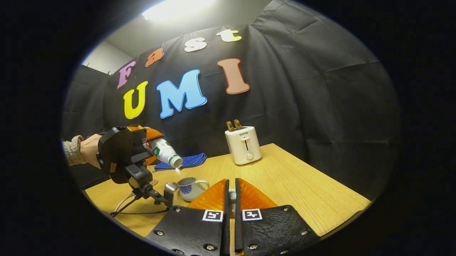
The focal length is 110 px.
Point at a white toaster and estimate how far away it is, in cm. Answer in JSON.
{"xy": [244, 145], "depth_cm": 43.3}
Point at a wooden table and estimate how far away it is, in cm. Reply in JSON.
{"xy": [313, 192], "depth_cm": 15.7}
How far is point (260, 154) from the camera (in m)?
0.447
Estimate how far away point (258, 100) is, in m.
0.671
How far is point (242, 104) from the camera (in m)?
0.678
